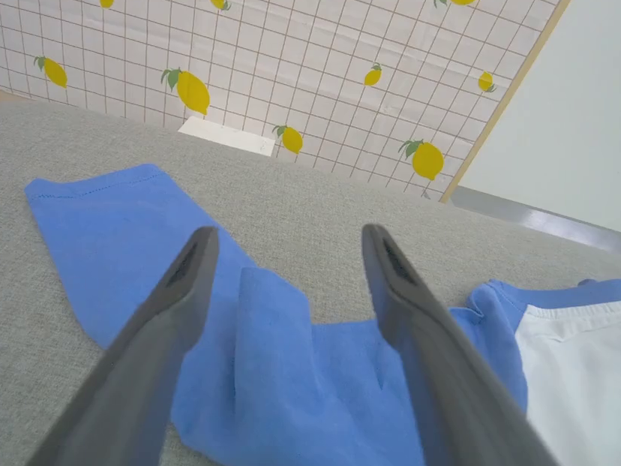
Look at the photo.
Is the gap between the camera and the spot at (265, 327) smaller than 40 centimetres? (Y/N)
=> Y.
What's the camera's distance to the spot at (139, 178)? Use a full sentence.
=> From the lens, the spot at (139, 178) is about 29.2 centimetres away.
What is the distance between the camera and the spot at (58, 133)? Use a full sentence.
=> The camera is separated from the spot at (58, 133) by 32.1 centimetres.
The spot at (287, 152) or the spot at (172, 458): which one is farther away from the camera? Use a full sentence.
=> Depth comparison of the spot at (287, 152) and the spot at (172, 458): the farther is the spot at (287, 152).
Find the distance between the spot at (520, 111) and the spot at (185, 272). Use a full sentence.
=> The real-world distance between the spot at (520, 111) and the spot at (185, 272) is approximately 116.5 centimetres.
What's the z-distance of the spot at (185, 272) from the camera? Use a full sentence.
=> From where the picture was taken, the spot at (185, 272) is about 9.5 centimetres away.
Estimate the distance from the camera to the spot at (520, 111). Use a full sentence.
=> The distance from the camera to the spot at (520, 111) is 102.9 centimetres.
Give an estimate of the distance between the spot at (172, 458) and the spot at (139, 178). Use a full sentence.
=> The Euclidean distance from the spot at (172, 458) to the spot at (139, 178) measures 21.1 centimetres.
